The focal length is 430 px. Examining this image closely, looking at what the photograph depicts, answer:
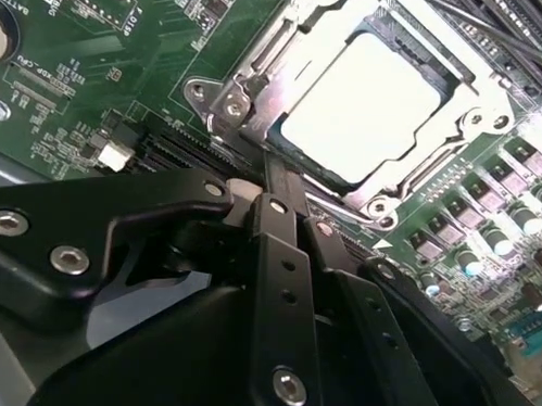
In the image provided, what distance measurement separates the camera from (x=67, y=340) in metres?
0.068

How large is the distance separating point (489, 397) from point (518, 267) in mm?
141

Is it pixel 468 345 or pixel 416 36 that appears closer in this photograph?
pixel 468 345

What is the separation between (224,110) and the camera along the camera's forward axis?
14.6 centimetres

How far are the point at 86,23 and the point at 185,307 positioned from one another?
0.102 metres

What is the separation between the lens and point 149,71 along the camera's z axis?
14.2cm

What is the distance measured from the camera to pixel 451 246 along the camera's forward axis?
0.197 m

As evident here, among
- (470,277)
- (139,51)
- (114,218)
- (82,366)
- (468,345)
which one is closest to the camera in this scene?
(82,366)

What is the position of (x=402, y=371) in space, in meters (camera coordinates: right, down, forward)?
(0.024, 0.030, 0.079)

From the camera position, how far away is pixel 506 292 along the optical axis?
21.8cm

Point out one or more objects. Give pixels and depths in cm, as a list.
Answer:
- motherboard (70, 62): 13.8 cm
- cpu (361, 105): 14.7 cm
- socket (254, 84): 14.2 cm

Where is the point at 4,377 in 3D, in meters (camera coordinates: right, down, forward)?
(-0.041, 0.027, 0.063)

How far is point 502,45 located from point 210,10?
0.096m

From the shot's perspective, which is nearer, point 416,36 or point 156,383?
point 156,383

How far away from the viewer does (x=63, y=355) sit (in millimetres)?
66

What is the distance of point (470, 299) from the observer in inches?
8.61

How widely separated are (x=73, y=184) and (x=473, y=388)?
9.3 cm

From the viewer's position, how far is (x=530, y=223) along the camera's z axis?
18.1 centimetres
